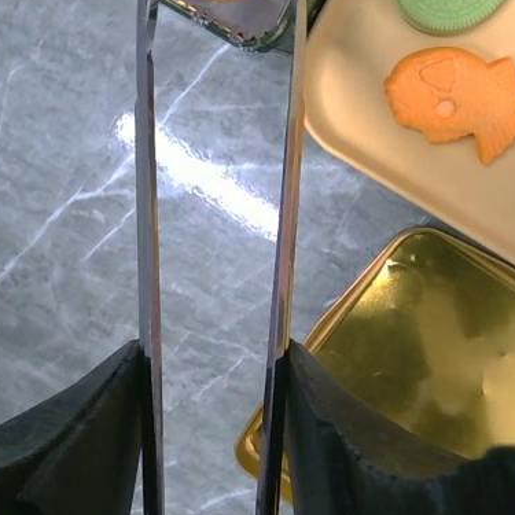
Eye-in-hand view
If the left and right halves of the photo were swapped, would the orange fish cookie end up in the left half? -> yes
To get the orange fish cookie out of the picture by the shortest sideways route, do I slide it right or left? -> right
